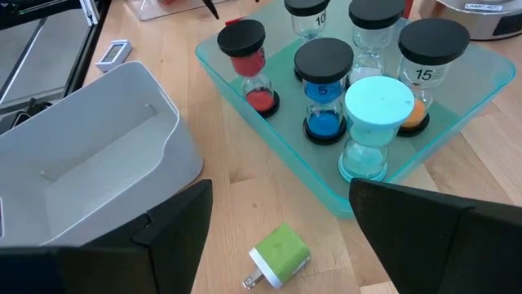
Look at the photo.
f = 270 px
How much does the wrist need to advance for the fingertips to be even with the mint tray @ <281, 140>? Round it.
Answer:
approximately 0.11 metres
